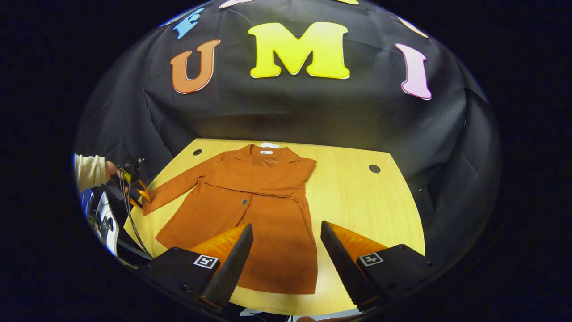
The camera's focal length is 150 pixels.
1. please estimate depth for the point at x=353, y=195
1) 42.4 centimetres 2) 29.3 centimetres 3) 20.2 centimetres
1
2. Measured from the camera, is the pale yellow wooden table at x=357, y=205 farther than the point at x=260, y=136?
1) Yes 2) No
2
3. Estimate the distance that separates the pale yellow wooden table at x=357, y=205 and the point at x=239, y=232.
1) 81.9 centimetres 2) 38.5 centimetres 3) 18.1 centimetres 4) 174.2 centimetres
2
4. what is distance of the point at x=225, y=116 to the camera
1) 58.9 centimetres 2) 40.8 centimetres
1
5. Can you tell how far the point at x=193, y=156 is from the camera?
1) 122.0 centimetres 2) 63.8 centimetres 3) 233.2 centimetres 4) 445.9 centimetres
2
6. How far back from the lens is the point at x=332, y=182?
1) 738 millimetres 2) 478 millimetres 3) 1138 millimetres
2
